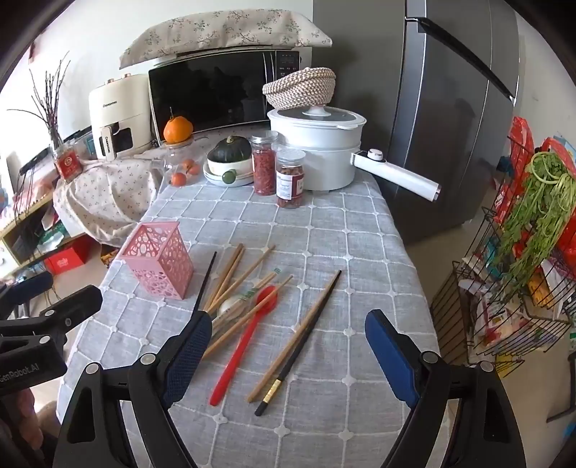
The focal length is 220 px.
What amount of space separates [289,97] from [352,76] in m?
0.36

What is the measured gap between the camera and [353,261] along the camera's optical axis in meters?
0.38

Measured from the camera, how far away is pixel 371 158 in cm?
44.5

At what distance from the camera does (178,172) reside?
1.767 ft

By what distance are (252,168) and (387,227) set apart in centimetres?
33.9

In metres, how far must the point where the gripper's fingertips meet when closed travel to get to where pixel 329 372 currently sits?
0.16

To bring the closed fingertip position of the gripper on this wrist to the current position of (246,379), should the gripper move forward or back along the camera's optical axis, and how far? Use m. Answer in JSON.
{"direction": "forward", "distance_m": 0.100}

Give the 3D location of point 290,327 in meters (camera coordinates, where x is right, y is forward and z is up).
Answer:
(0.001, 0.287, -0.100)

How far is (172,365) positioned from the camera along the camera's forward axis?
66mm

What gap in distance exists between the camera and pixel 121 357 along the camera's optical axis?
0.711 feet

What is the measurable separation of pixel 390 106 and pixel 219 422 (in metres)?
0.75

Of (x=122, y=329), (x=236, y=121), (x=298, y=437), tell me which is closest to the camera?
(x=298, y=437)

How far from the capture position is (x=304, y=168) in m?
0.46

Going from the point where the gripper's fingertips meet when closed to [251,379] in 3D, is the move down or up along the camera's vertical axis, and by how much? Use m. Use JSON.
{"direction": "down", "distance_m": 0.114}

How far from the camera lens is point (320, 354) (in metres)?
0.26

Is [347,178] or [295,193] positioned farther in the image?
[347,178]

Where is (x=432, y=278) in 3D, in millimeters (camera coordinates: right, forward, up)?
(582, 766, -104)

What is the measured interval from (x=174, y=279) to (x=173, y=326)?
68 mm

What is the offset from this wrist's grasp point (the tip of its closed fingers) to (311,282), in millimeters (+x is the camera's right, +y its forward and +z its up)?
(34, 217, -10)

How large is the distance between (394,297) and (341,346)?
126 mm

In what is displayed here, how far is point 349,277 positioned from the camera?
356 mm

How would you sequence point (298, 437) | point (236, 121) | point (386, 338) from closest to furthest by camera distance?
point (386, 338)
point (298, 437)
point (236, 121)

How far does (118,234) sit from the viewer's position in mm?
610

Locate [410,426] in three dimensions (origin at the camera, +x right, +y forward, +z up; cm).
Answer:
(3.4, 4.1, -4.8)

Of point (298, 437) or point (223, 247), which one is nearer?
point (298, 437)

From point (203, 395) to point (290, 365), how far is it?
11.3 cm
